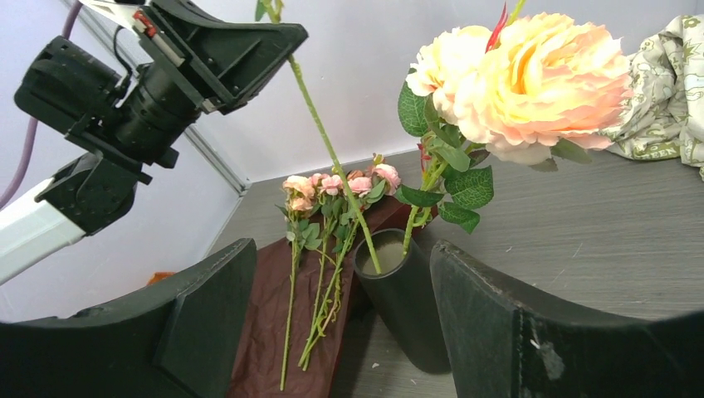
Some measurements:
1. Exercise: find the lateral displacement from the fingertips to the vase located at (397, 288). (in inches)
right 2.1 inches
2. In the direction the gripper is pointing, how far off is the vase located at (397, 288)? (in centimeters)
8.8 centimeters
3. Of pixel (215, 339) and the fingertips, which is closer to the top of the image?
the fingertips
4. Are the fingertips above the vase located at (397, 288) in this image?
yes
